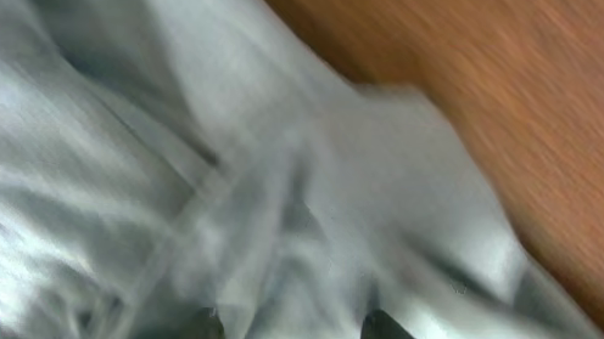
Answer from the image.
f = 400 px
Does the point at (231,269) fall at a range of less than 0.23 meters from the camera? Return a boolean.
True

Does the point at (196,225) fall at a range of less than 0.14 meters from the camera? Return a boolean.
True

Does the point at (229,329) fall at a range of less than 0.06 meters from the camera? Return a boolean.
False

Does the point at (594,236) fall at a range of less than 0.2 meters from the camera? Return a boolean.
True

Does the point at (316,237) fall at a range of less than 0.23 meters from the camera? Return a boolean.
True

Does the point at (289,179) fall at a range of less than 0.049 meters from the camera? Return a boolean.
False

